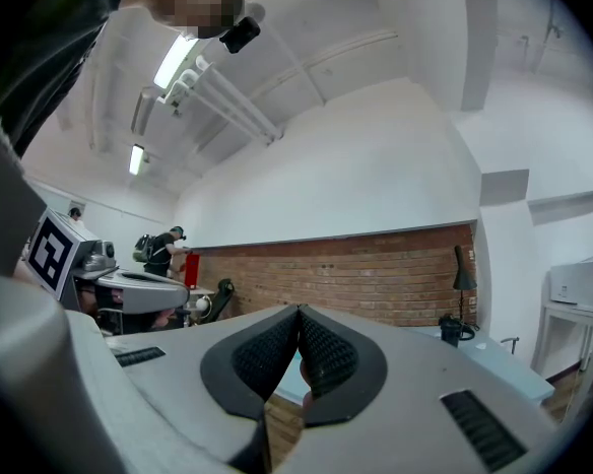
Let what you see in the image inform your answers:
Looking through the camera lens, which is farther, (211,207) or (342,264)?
(211,207)

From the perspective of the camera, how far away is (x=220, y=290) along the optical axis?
161.5cm

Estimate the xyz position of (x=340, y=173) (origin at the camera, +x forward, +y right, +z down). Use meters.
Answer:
(1.218, 0.378, -0.545)

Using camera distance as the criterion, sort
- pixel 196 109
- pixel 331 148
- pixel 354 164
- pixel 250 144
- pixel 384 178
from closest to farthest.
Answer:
1. pixel 384 178
2. pixel 354 164
3. pixel 331 148
4. pixel 196 109
5. pixel 250 144

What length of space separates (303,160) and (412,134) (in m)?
1.053

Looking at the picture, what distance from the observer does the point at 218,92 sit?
3.663 feet

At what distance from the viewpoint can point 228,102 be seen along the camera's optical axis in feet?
4.057

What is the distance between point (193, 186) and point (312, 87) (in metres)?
3.539

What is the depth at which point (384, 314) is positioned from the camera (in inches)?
37.48

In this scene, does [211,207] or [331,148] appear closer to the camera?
[331,148]

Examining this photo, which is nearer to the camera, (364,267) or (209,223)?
(364,267)

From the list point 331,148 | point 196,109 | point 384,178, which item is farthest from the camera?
point 196,109

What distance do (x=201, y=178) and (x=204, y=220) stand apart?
4.828 feet

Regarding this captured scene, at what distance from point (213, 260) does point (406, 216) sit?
2.512 m

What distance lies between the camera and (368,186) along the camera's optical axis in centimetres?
106.4

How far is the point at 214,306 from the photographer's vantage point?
4.983 ft

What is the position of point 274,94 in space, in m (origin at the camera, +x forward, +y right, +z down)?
(1.458, -0.282, -1.757)

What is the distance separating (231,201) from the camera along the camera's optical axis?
209.1cm

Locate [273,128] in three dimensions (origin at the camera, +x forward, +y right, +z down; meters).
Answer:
(1.662, -0.295, -1.364)

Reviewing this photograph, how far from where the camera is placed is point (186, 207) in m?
3.315

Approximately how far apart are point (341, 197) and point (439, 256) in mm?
840

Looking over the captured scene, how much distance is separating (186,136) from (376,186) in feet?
9.842

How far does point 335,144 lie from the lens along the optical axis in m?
1.306
